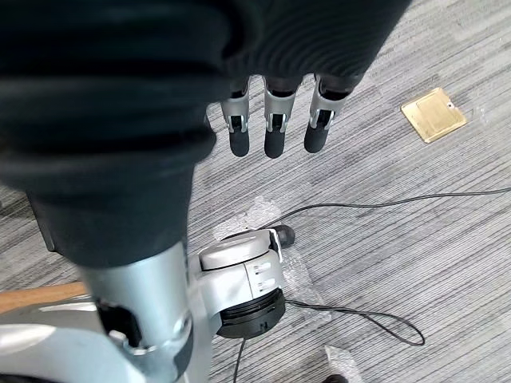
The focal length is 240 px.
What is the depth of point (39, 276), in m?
0.73
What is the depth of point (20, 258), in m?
0.75
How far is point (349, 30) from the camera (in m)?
0.06
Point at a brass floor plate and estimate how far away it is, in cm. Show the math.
Location: (432, 113)
Edges: (423, 96), (445, 135)
Size in the image = sqrt((445 - 423)**2 + (135 - 96)**2) = 45 px
Physical size ~ 12.3 cm
Distance from the camera = focal length * physical size / size in the image = 240 * 12.3 / 45 = 65.6 cm
